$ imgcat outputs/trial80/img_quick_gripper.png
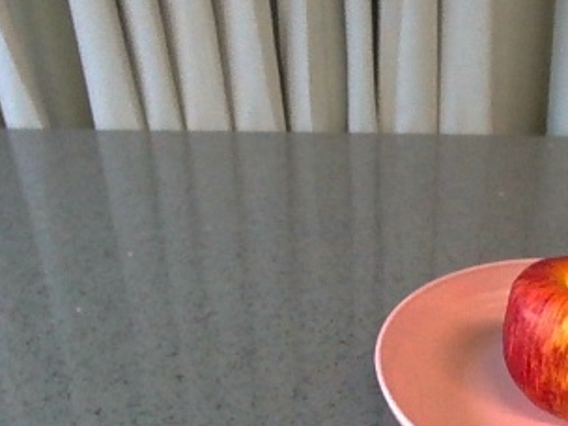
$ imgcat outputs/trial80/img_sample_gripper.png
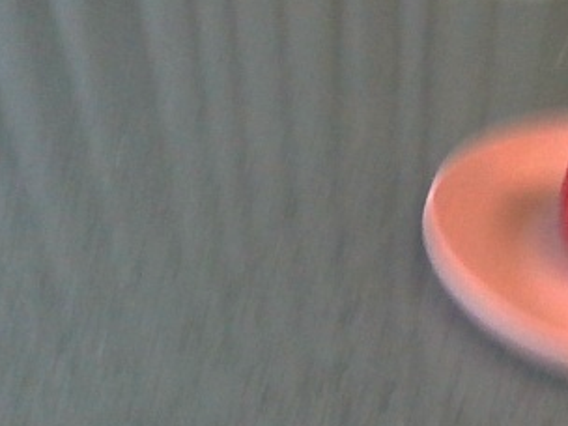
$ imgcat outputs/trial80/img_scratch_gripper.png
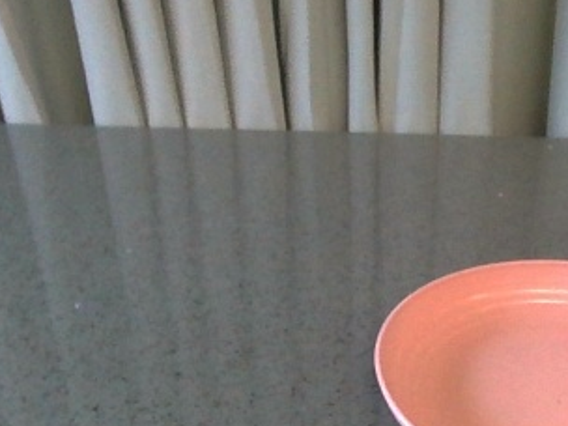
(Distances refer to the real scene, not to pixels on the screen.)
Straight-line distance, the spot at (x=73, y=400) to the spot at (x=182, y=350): 6.1 centimeters.
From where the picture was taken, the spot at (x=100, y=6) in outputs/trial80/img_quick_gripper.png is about 74.1 centimeters away.
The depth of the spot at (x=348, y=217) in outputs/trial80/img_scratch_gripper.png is 56.3 centimeters.
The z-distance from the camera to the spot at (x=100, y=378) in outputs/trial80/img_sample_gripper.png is 29.8 centimeters.
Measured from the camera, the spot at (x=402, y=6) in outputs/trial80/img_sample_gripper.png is 66.0 centimeters away.
